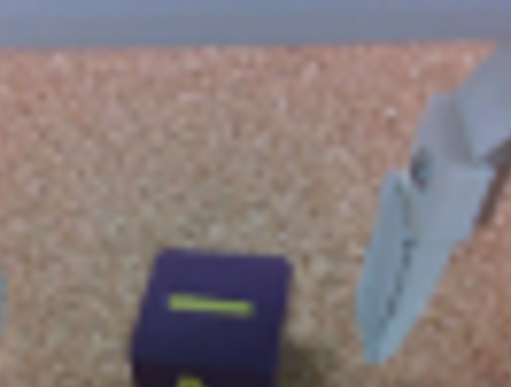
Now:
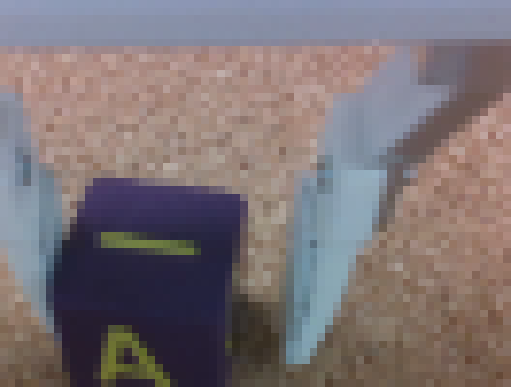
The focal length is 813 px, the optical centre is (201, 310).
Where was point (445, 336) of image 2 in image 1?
[473, 369]
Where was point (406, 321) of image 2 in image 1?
[437, 356]
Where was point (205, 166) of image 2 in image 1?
[247, 228]
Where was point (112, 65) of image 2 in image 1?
[158, 144]
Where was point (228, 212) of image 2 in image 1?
[275, 272]
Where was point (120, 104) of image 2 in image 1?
[168, 178]
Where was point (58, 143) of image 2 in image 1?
[116, 215]
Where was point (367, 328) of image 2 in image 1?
[403, 365]
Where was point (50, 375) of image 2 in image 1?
out of view
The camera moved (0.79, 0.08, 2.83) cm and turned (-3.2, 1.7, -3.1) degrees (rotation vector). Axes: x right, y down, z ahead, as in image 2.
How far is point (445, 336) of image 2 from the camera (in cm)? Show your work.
Same point in image 1: (473, 369)
Lens distortion: small
With the camera's turn undone = (473, 369) rotated by (3.2, -1.7, 3.1) degrees = (443, 337)
Shift in x = 443 - 445 = -2 px, too small to triangulate
Estimated depth ≈ 19.1 cm
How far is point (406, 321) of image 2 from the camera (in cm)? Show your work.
Same point in image 1: (437, 356)
Lens distortion: small
With the camera's turn undone = (437, 356) rotated by (3.2, -1.7, 3.1) degrees = (409, 322)
Shift in x = 409 - 406 = 3 px, too small to triangulate
Estimated depth ≈ 19.4 cm
